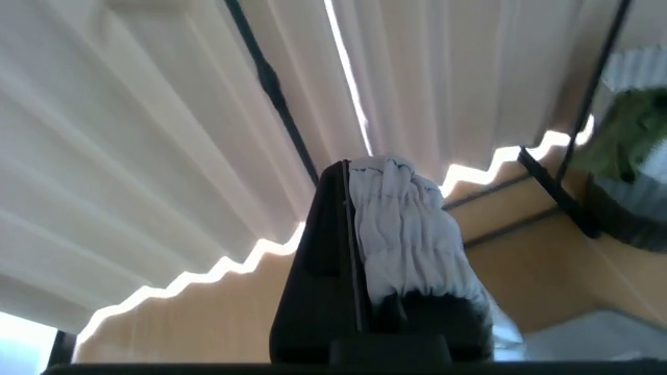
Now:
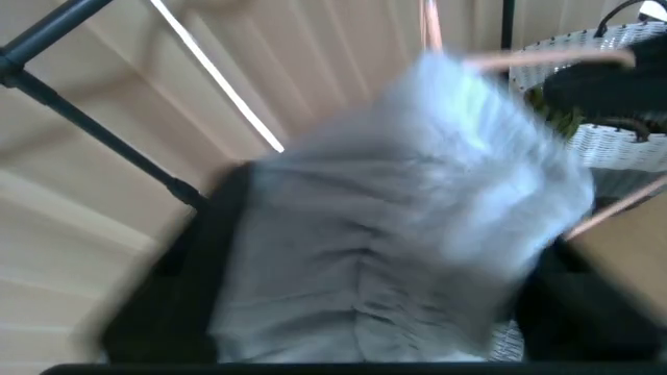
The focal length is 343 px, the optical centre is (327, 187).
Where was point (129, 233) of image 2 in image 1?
[194, 132]
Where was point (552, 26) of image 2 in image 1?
[658, 46]
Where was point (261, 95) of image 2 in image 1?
[357, 25]
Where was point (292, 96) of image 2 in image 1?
[384, 38]
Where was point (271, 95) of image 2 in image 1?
[366, 29]
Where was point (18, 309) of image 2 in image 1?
[76, 179]
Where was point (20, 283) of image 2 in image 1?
[87, 150]
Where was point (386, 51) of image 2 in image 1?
[485, 19]
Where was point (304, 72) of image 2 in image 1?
[403, 16]
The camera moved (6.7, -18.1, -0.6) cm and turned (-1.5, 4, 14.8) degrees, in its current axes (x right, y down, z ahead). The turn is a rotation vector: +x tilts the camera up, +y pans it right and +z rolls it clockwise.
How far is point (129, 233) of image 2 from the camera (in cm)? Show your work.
Match in image 1: (194, 132)
Lens distortion: small
Without the rotation = (194, 132) rotated by (1.5, -4, -14.8) degrees = (154, 161)
Disparity in y = 161 - 233 = -72 px
Pixels from centre = 161 - 187 = -26 px
Depth = (focal length * move down - pixels from centre * move ahead) / disparity = (343 * (-18.1) - (-26) * (-0.6)) / (-72) = (-6208.3 - 15.6) / (-72) = -6223.9 / (-72) = 86.4 cm
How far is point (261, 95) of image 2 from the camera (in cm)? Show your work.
Match in image 1: (357, 25)
Lens distortion: small
Without the rotation = (357, 25) rotated by (1.5, -4, -14.8) degrees = (289, 15)
Disparity in y = 15 - 95 = -80 px
Pixels from centre = 15 - 187 = -172 px
Depth = (focal length * move down - pixels from centre * move ahead) / disparity = (343 * (-18.1) - (-172) * (-0.6)) / (-80) = (-6208.3 - 103.2) / (-80) = -6311.5 / (-80) = 78.9 cm
